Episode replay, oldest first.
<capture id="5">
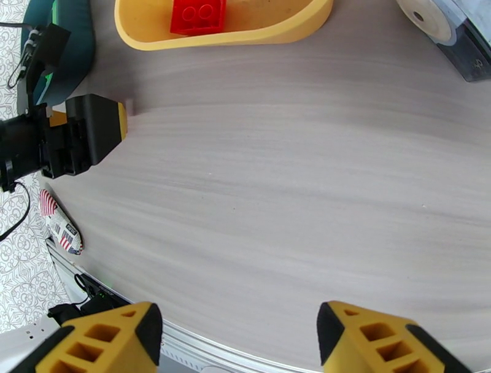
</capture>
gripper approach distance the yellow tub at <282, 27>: 0.070 m
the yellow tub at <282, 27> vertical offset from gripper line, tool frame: Up 0.106 m
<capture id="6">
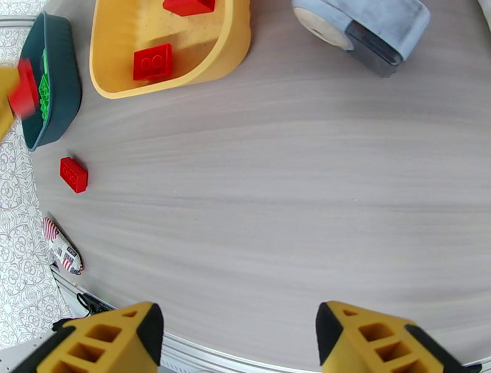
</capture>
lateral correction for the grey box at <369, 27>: Right 0.071 m
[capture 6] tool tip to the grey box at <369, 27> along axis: 0.086 m
